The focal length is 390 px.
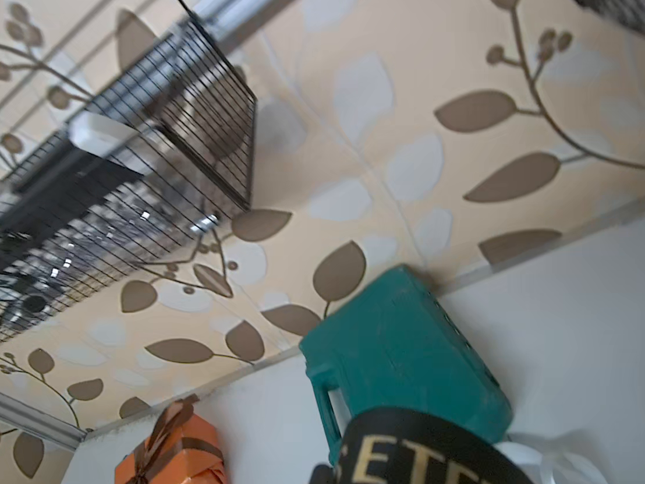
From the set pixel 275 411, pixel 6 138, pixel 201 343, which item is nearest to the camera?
pixel 6 138

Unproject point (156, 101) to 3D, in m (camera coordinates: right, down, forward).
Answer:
(-0.166, -0.130, 0.402)

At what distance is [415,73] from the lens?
40.4 centimetres

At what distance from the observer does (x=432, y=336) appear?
17.69 inches

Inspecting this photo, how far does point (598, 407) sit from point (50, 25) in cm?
61.8

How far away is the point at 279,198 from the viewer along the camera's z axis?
494mm

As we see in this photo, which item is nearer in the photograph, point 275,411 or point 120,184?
point 120,184

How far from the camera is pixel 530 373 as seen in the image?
1.364ft

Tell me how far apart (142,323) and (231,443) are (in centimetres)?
23.2

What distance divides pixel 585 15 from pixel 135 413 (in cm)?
93.5

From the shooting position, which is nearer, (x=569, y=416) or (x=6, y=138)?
(x=569, y=416)

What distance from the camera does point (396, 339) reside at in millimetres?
476

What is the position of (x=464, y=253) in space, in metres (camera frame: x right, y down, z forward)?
(0.197, 0.016, 0.537)

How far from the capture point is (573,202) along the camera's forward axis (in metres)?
0.485

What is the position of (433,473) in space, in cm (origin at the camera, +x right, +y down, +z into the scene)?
(2.2, 4.3, 7.5)

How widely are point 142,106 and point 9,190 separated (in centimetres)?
15.8

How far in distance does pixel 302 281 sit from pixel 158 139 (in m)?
0.338

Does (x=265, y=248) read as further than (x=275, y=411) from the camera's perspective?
No

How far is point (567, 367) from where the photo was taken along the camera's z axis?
397mm

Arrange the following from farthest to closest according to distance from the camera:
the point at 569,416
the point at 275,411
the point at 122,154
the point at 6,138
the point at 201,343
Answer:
the point at 201,343
the point at 275,411
the point at 6,138
the point at 569,416
the point at 122,154

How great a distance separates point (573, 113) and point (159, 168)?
41.7 centimetres

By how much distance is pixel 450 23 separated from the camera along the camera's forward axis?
37.7 centimetres

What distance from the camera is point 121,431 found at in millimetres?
834
